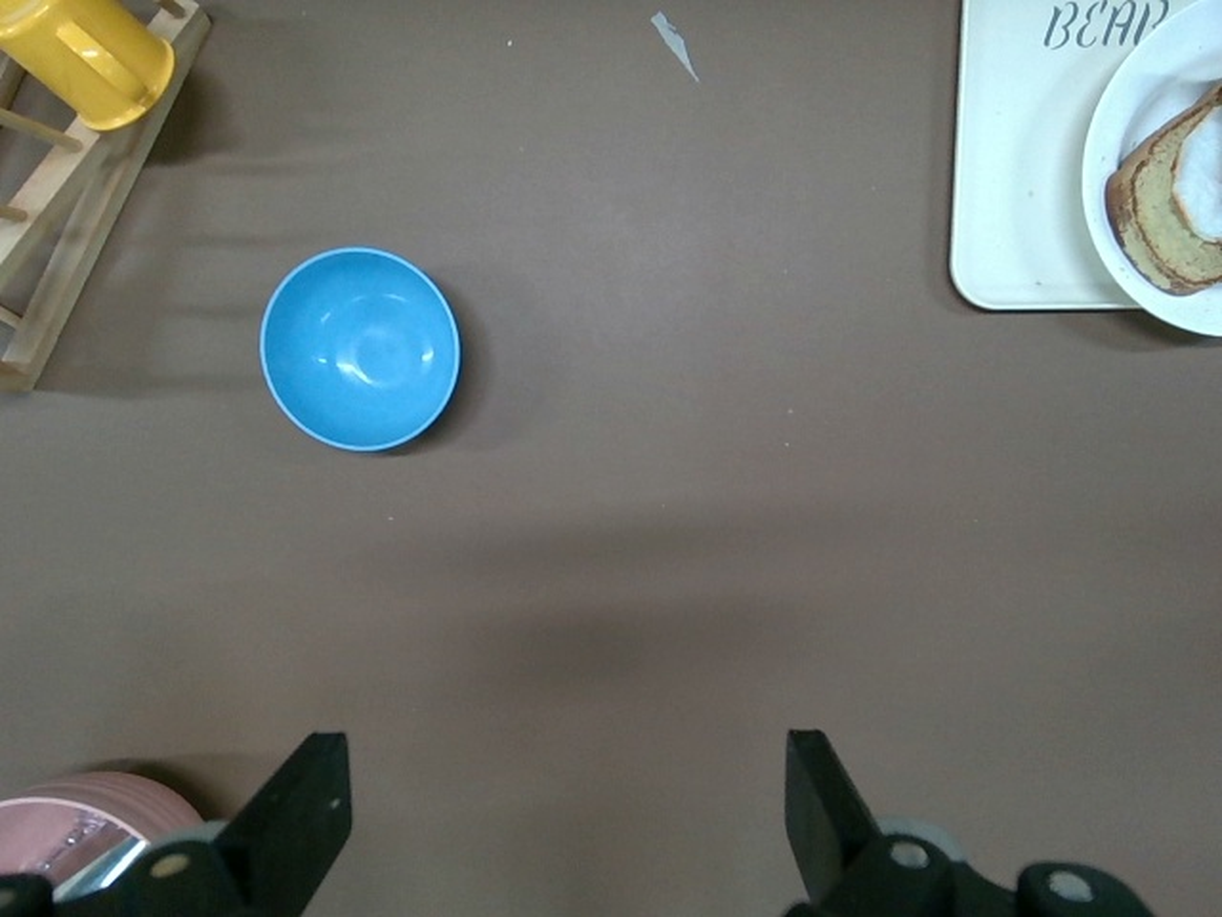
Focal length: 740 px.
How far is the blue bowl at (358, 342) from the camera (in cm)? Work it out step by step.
Actual size ≈ 13.7 cm
Edges: (359, 249), (359, 449)
Size in the image = 449 - 249 = 200 px
Depth = focal length × actual size / size in the image = 740 × 13.7 / 200 = 50.7 cm
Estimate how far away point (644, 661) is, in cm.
57.2
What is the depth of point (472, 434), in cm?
55.3
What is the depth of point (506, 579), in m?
0.566
